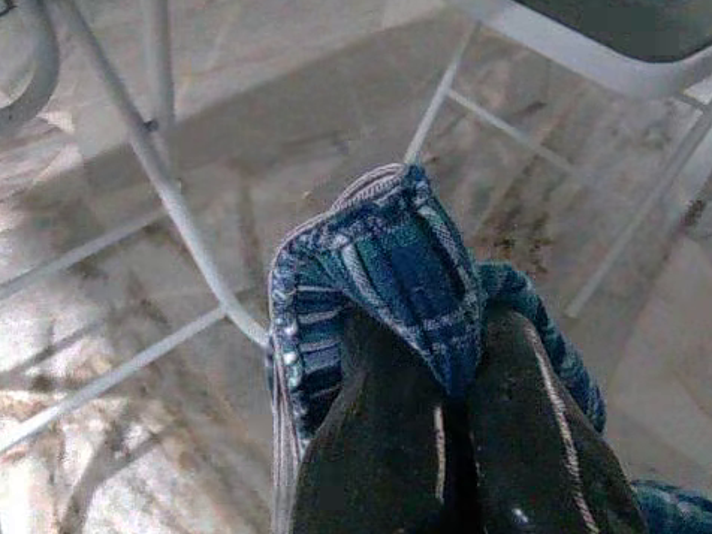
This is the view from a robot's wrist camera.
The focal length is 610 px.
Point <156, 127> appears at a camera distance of 72.2 centimeters.
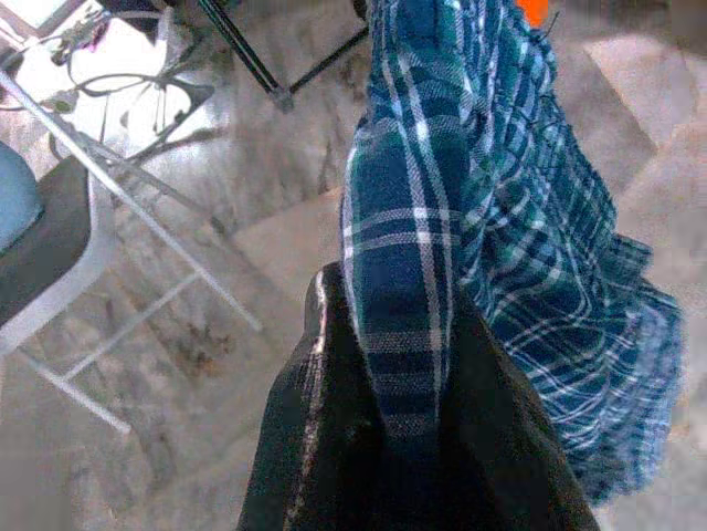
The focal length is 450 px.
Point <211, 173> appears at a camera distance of 132.6 centimeters.
